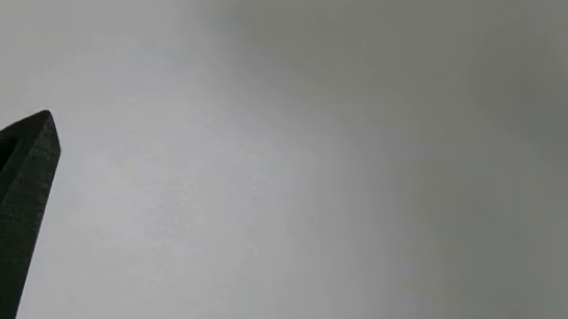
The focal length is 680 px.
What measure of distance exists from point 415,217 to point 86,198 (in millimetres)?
132

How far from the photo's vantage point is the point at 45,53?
260 millimetres

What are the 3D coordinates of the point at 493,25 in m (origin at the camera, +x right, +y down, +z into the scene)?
(0.081, -0.052, 0.265)

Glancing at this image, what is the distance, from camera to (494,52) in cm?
26.7

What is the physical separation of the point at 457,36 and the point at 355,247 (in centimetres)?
9.3

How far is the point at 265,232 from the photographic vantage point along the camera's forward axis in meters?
0.274

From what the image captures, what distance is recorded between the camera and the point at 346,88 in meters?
0.267

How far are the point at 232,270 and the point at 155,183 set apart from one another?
0.047 meters

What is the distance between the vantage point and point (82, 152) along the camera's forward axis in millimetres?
266

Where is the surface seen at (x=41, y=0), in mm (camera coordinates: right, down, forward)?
(-93, -61, 257)

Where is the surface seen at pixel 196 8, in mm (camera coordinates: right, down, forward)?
(-34, -58, 259)

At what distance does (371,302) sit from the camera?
0.281 metres

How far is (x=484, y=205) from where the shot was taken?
276 mm

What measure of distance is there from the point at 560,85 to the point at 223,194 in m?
0.140

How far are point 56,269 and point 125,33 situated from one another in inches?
3.91

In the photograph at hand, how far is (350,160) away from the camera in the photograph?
0.271 m

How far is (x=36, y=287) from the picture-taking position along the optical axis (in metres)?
0.274
